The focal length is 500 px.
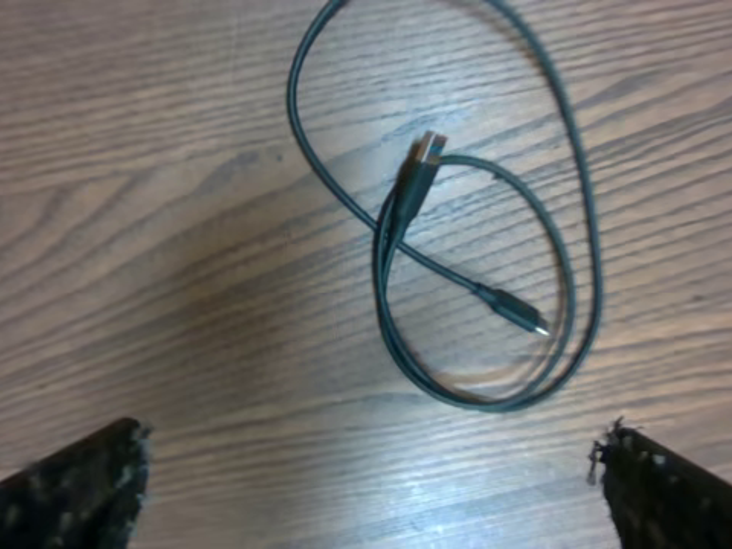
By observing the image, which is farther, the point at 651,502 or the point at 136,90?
the point at 136,90

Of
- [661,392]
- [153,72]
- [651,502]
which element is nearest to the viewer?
[651,502]

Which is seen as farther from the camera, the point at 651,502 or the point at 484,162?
the point at 484,162

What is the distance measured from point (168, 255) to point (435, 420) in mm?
150

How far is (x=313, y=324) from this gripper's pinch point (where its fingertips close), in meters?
0.144

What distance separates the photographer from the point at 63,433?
241mm

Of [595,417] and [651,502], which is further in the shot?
[595,417]

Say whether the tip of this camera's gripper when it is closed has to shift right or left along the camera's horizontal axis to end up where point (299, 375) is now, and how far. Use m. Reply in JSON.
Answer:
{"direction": "left", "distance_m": 0.034}

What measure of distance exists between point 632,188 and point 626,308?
5.9 cm

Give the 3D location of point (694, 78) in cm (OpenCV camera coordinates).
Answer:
(15.4, -9.2, 22.5)

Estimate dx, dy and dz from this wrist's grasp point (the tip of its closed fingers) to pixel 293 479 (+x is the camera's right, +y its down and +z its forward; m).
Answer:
(-0.038, 0.069, 0.153)

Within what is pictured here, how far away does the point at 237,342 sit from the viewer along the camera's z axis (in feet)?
0.777

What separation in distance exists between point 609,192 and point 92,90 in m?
0.239

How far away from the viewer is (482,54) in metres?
0.221

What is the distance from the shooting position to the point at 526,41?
22.0cm

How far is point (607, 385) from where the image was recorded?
24.6cm

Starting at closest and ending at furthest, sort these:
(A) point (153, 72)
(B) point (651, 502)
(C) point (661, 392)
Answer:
(B) point (651, 502) → (A) point (153, 72) → (C) point (661, 392)

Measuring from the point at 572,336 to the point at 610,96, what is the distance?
0.377 feet

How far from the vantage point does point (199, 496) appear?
0.813 feet

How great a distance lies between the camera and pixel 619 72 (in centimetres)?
22.3

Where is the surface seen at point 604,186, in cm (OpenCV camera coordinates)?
(11.3, -4.2, 23.1)

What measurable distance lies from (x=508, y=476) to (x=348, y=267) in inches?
5.35

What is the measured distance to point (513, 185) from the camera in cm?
23.0

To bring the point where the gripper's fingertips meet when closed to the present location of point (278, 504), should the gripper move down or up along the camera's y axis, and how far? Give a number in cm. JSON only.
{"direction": "down", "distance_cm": 8.2}

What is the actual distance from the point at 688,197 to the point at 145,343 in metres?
0.269

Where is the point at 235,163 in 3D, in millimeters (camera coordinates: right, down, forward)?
(-58, -50, 225)

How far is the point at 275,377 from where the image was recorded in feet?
0.787
